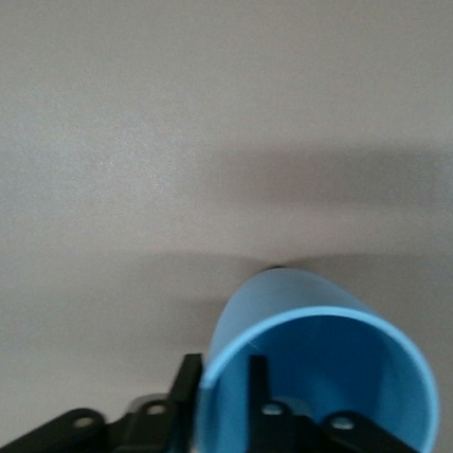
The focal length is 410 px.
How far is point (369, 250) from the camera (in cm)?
22.2
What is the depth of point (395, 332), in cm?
13.0
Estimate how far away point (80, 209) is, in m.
0.218
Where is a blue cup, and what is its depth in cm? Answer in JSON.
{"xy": [337, 358], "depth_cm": 19.4}
